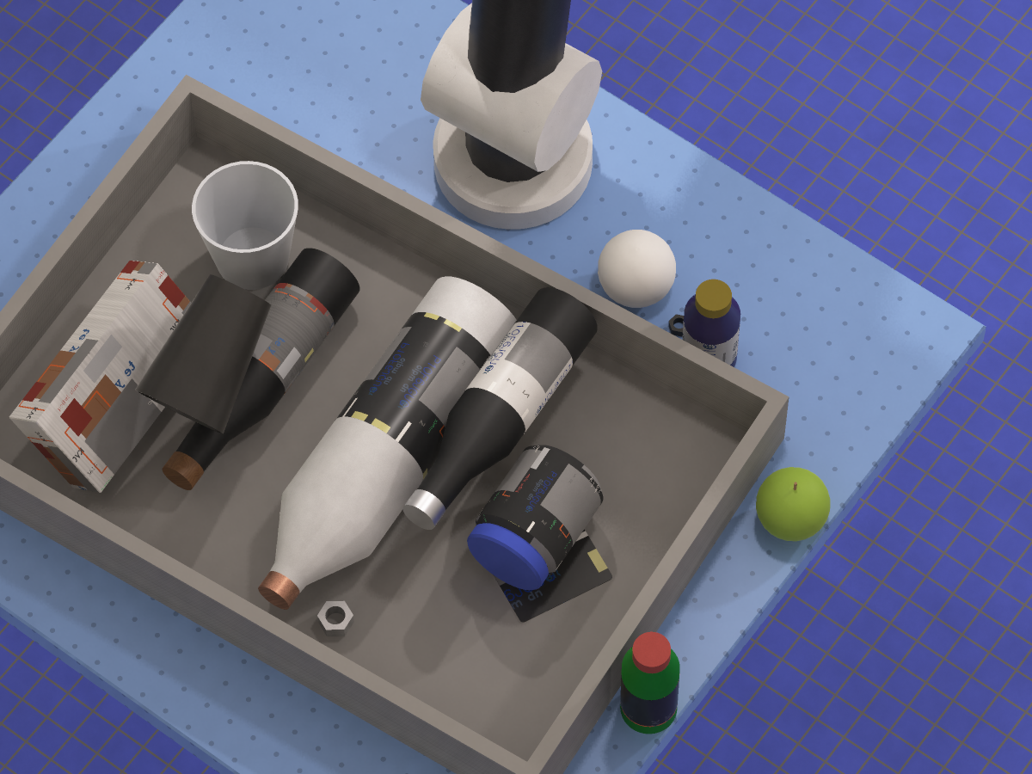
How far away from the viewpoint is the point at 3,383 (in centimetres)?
316.4

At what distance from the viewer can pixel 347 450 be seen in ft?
9.964

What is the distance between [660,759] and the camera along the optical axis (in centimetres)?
367.8

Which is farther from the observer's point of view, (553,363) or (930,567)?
(930,567)

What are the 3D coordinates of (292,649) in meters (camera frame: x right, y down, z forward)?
(-0.178, 0.210, 2.982)

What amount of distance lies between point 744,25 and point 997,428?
1.818ft

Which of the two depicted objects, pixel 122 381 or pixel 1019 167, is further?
pixel 1019 167

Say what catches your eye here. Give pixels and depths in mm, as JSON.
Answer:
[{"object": "bottle", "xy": [383, 438], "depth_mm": 3042}, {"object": "nut", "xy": [335, 609], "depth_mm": 3058}]

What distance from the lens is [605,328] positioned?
313.3cm

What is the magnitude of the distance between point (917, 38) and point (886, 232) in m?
0.249

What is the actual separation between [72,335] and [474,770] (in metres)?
0.501

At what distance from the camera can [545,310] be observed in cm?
308.6

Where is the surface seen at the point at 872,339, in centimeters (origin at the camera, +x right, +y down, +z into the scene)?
(30.3, -4.1, 318.2)

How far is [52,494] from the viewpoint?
3038mm

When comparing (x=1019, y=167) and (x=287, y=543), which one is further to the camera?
(x=1019, y=167)

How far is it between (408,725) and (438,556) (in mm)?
174

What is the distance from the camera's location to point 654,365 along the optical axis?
3135mm

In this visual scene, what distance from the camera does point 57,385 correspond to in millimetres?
3063
